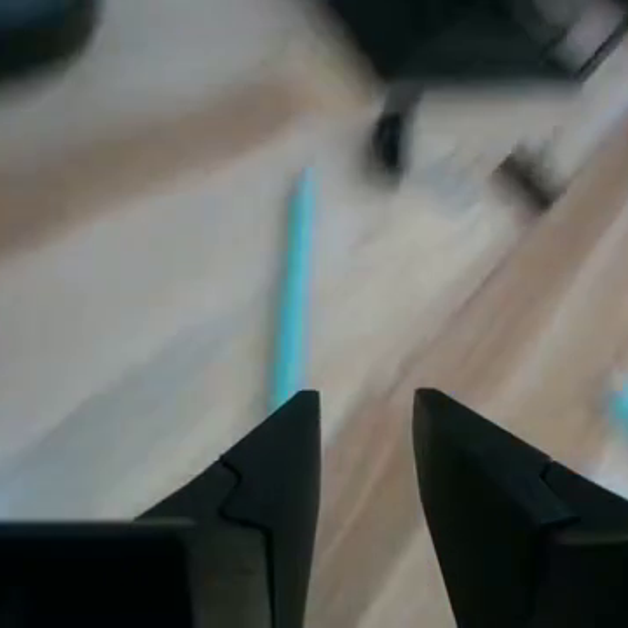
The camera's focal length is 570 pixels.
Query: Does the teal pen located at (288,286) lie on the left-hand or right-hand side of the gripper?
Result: left
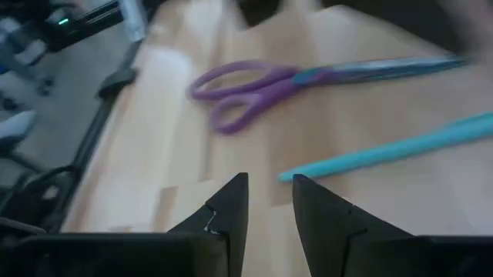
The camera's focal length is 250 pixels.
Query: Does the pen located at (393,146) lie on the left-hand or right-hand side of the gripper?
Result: right
